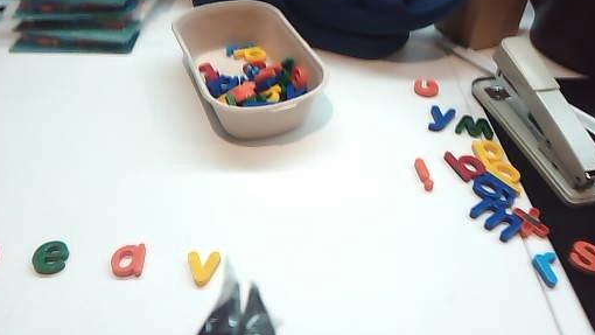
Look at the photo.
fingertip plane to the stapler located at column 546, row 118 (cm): 29.9
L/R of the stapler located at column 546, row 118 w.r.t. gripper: right
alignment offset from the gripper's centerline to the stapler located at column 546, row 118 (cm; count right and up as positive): [20.9, -16.1]
